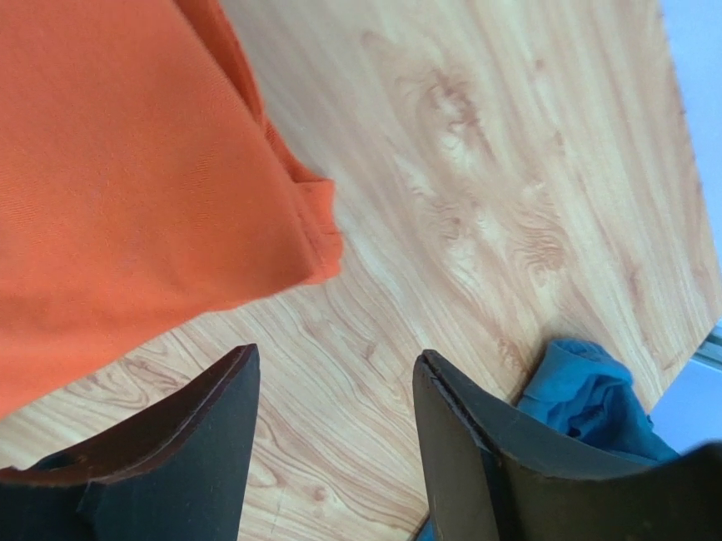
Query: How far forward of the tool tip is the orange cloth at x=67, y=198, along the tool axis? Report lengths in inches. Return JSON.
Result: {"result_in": 2.2}
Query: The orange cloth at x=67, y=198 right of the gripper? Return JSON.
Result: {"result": false}
